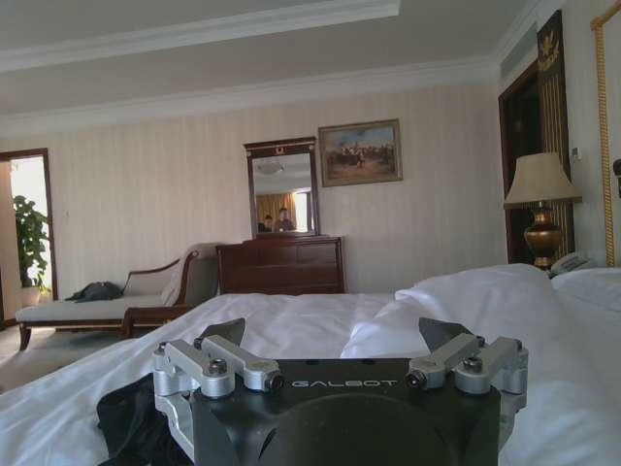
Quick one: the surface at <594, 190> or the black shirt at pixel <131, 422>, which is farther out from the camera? The surface at <594, 190>.
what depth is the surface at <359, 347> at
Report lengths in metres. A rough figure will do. Approx. 0.38 m.
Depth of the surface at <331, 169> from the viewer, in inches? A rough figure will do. Approx. 150 in.
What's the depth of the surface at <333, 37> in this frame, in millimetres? Approx. 3033 mm.
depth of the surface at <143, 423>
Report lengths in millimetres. Approx. 587 mm.
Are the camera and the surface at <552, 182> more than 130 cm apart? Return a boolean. True
